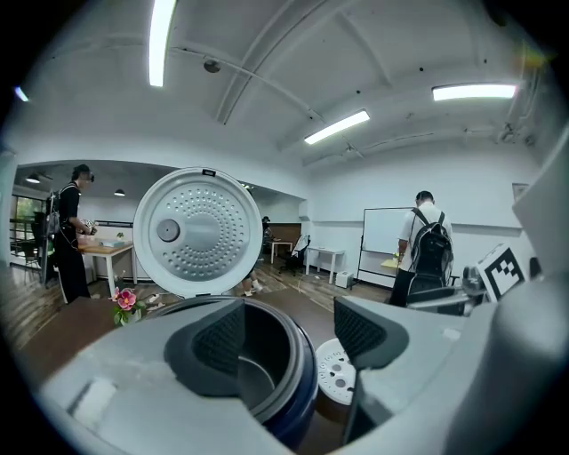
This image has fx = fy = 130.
Can you tell how far the surface at (291,283) is from the camera (meters)? Round it. Number only.
2.7
What is the depth value of the surface at (328,273) (meters)? Round it. Number only.
3.4
Is the surface at (408,195) at a shallower depth than the surface at (219,159)?
Yes.
